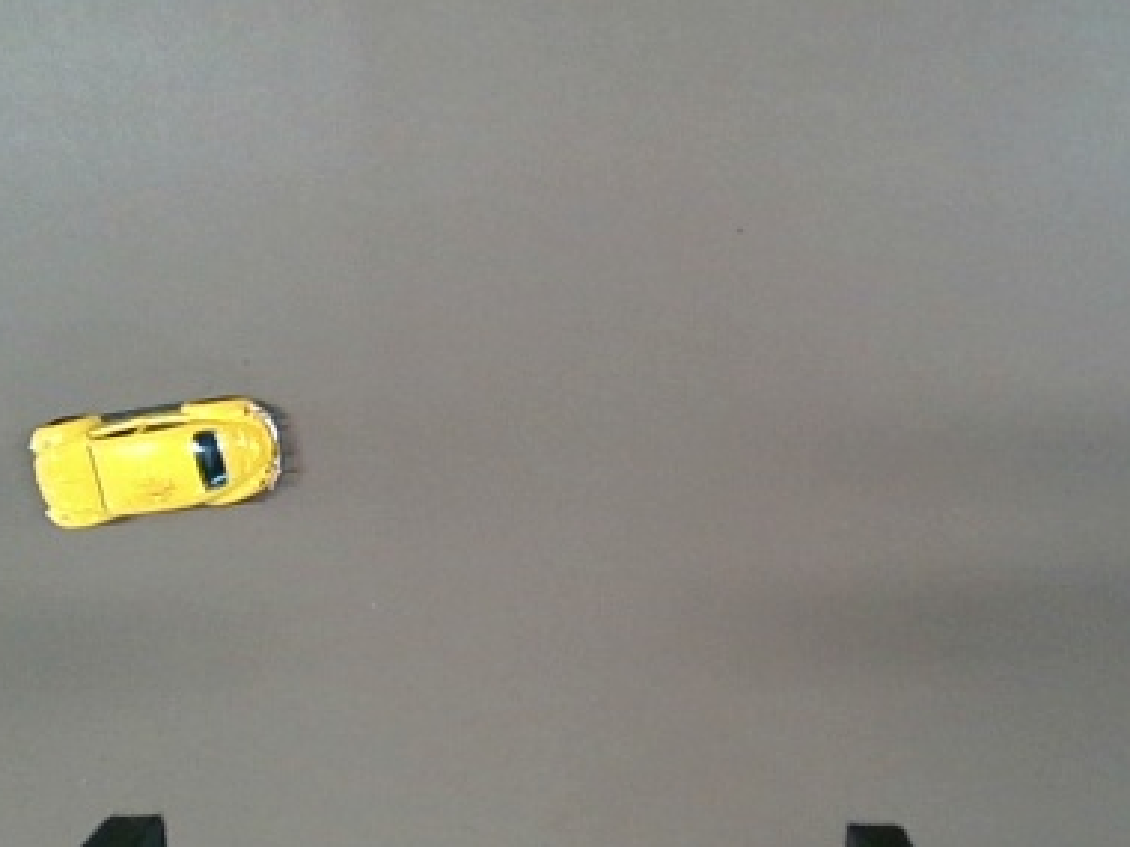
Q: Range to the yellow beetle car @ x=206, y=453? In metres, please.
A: Roughly 0.492m from the viewpoint.
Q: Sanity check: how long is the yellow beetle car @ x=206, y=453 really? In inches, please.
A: Probably 4.2in.
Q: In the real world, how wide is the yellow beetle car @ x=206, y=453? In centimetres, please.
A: Maybe 4.5cm.
